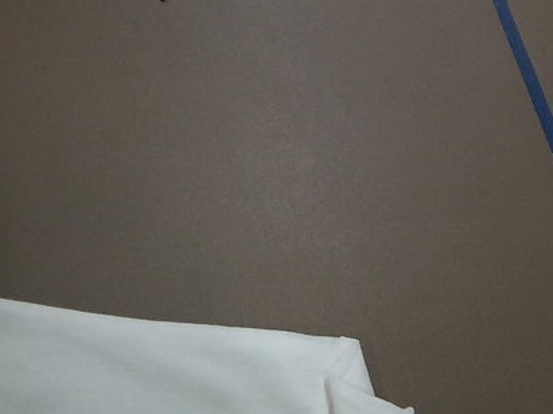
The spot at pixel x=20, y=180 appears at a camera distance of 0.299 m.
The spot at pixel x=123, y=18 lies at roughly 0.352 m from the camera.
A string stretched from the spot at pixel x=20, y=180 to the spot at pixel x=96, y=241 would measure 0.047 m.
In the real scene, the spot at pixel x=367, y=122 and the spot at pixel x=174, y=36 are separated by 0.117 m, point to point.
Looking through the camera, the spot at pixel x=96, y=241 is about 0.290 m away.
From where the picture was taken, the spot at pixel x=367, y=122 is about 0.341 m away.
